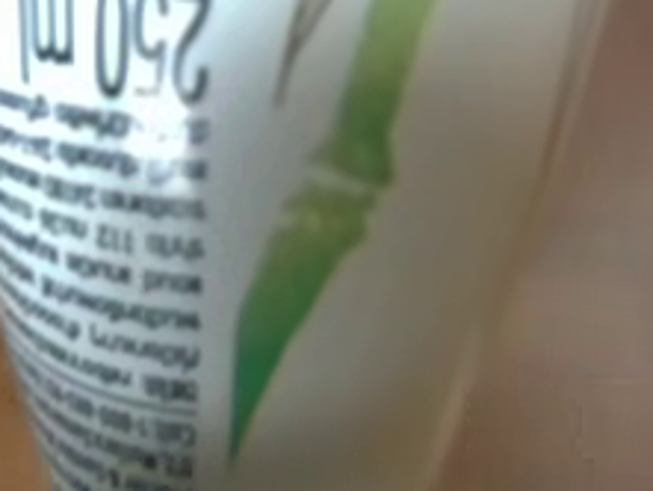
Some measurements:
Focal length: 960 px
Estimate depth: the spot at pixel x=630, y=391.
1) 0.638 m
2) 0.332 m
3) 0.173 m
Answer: 2) 0.332 m
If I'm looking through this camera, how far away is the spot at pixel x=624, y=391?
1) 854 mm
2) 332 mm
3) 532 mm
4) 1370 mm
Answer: 2) 332 mm
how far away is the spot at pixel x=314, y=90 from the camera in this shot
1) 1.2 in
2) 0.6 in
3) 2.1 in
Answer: 3) 2.1 in
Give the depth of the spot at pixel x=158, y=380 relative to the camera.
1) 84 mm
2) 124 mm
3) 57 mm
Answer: 3) 57 mm
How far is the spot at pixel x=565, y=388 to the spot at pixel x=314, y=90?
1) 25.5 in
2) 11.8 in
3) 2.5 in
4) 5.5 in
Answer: 2) 11.8 in
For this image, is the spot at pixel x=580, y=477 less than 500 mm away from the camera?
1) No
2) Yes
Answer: 2) Yes
